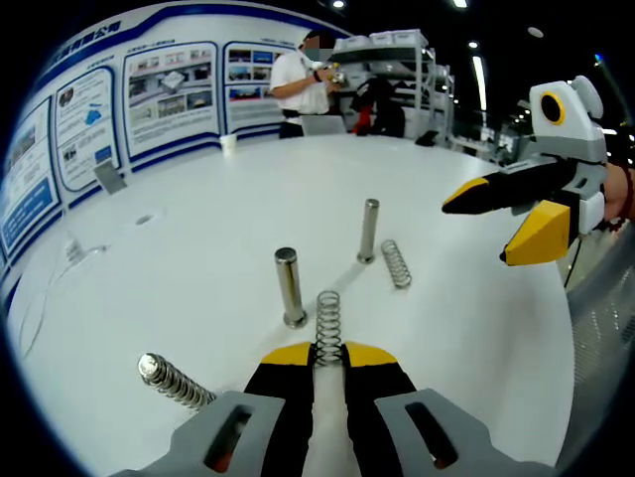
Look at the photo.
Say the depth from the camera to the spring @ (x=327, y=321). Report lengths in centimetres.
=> 13.4 centimetres from the camera.
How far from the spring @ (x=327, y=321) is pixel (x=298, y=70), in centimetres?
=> They're about 154.5 centimetres apart.
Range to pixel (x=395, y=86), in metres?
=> It's roughly 1.715 metres from the lens.
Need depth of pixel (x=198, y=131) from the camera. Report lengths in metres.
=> Around 1.569 metres.
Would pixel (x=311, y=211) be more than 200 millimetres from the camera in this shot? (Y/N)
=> Y.
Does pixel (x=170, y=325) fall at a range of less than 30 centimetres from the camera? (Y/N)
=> Y.
